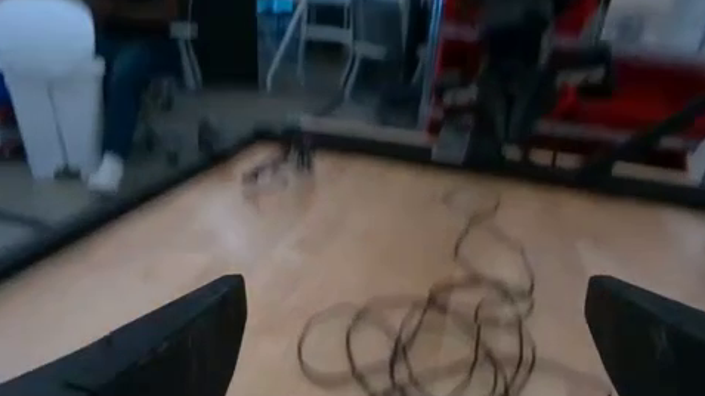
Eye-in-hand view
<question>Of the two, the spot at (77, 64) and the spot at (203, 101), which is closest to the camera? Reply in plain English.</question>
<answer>The spot at (77, 64) is closer to the camera.</answer>
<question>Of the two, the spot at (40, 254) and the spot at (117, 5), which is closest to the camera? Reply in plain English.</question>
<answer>The spot at (40, 254) is closer to the camera.</answer>
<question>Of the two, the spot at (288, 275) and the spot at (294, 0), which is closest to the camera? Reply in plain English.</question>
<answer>The spot at (288, 275) is closer to the camera.</answer>
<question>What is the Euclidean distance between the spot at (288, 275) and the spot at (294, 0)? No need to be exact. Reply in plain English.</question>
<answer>About 14 ft.</answer>
